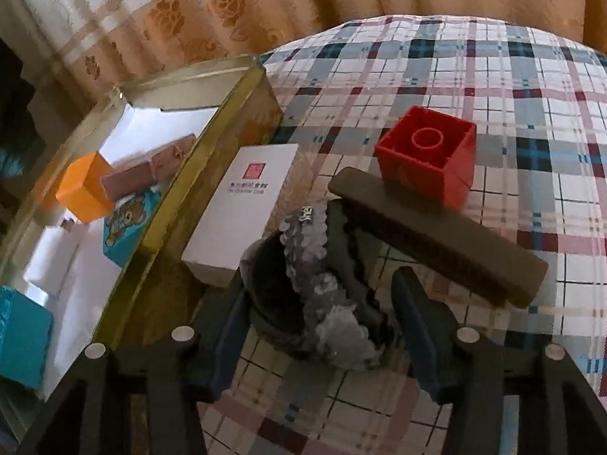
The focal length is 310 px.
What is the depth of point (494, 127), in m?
0.161
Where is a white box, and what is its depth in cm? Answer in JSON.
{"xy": [266, 183], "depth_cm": 15.2}
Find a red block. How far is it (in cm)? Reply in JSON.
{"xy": [426, 153], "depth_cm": 11.5}
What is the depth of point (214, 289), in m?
0.153
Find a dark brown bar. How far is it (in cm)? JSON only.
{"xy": [441, 238], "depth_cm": 10.9}
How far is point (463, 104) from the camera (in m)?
0.180
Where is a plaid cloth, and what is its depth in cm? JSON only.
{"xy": [323, 430], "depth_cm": 9.5}
